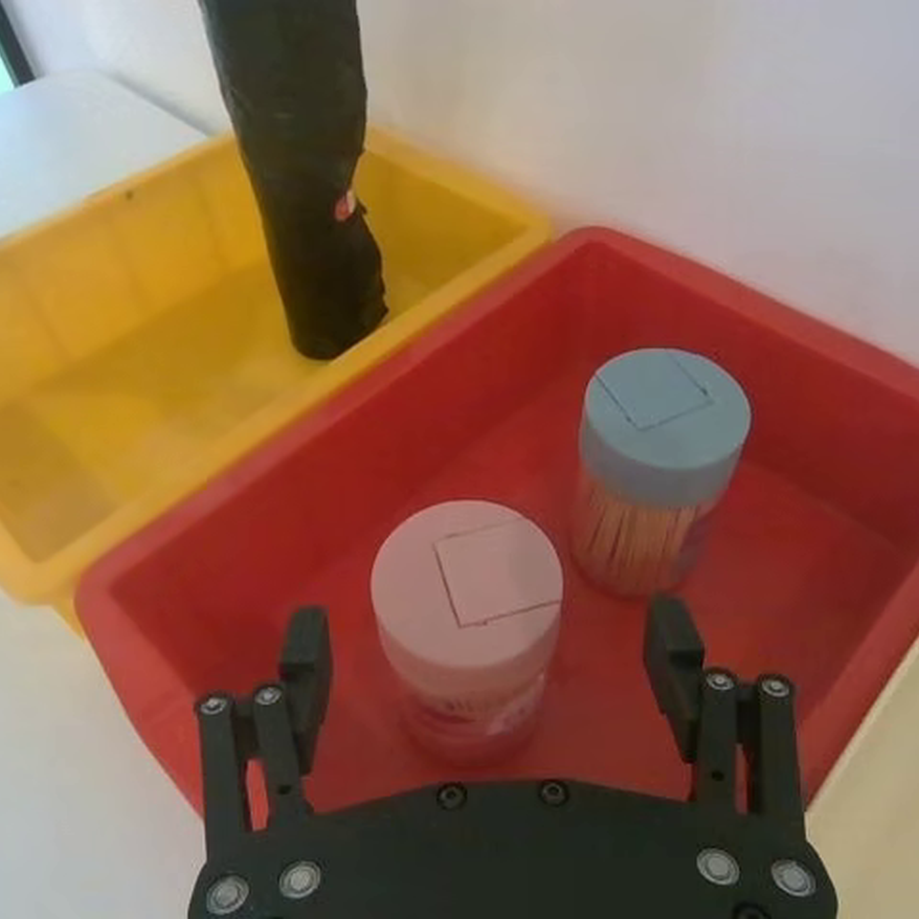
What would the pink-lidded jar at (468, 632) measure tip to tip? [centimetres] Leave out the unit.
6.9
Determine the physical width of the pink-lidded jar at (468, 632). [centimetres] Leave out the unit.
4.5
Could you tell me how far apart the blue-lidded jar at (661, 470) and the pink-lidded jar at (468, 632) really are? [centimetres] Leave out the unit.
7.5
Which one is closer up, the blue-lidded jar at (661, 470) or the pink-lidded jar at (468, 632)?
pink-lidded jar
